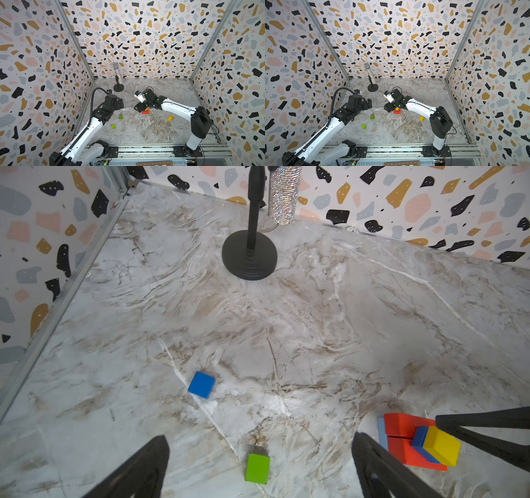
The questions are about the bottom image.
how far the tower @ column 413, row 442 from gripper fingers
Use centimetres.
Approx. 26.8 cm
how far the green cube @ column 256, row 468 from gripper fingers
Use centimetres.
Approx. 18.5 cm
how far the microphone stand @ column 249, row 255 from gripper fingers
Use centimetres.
Approx. 34.8 cm
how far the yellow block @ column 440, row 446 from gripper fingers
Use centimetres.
Approx. 26.4 cm
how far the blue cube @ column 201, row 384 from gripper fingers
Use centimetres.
Approx. 20.0 cm
